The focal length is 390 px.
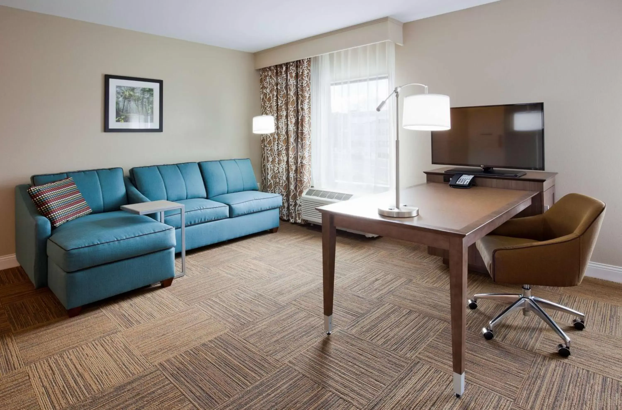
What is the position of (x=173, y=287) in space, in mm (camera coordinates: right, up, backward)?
(-1157, -692, -3256)

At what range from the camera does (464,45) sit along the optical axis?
376 centimetres

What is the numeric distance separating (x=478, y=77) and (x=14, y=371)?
417 centimetres

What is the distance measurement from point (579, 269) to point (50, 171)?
4.46 m

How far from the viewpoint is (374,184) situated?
4543 millimetres

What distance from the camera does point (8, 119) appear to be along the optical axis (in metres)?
3.56

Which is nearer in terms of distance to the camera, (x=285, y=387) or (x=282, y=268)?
(x=285, y=387)

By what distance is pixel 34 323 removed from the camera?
2623 millimetres

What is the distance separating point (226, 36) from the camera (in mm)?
4590

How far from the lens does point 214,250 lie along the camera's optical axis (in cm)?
424

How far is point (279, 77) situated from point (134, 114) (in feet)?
6.43

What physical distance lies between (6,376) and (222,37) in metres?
3.94

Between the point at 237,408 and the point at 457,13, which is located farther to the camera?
the point at 457,13

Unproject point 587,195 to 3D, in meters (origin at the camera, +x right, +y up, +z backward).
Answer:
(1.81, 0.06, -2.53)

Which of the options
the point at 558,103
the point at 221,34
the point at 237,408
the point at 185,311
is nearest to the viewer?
the point at 237,408

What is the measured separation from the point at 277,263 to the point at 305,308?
1035mm

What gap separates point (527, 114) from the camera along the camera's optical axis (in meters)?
3.21

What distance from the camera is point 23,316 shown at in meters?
2.71

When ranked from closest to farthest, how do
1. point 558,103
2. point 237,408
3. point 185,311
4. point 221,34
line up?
point 237,408 → point 185,311 → point 558,103 → point 221,34

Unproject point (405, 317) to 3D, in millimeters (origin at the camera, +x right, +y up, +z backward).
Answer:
(653, -781, -2678)

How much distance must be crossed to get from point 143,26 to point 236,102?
1.53 metres

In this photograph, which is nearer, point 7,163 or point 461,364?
point 461,364

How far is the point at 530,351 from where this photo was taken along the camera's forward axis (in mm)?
2225
